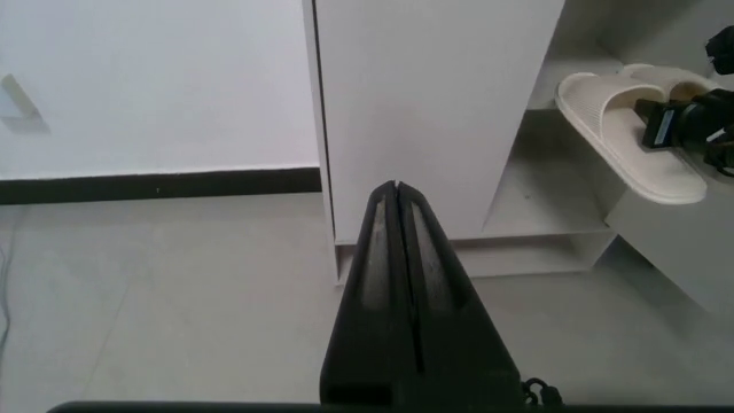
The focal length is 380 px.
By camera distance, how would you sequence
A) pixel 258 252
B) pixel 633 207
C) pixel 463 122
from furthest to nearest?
pixel 258 252
pixel 633 207
pixel 463 122

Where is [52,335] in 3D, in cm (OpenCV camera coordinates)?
(-46.6, 19.2, 55.0)

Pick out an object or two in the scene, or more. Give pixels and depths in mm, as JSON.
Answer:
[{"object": "white slippers", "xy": [625, 126], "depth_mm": 350}]

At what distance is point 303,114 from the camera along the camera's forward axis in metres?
0.612

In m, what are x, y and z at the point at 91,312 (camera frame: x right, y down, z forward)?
(-0.423, 0.163, 0.572)

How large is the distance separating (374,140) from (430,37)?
11.4cm

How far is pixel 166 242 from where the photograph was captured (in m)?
0.647

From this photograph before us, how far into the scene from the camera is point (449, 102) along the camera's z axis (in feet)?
1.191

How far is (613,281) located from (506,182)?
261 mm

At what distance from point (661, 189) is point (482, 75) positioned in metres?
0.180

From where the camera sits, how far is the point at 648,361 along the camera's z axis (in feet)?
1.781

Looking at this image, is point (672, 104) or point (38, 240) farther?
point (38, 240)

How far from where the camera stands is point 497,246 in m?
0.637

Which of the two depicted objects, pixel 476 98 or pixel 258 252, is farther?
pixel 258 252

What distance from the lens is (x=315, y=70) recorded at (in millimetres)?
327

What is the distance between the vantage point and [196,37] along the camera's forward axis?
1.701 feet

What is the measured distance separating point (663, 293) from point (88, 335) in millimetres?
923

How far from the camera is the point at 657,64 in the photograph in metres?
0.447
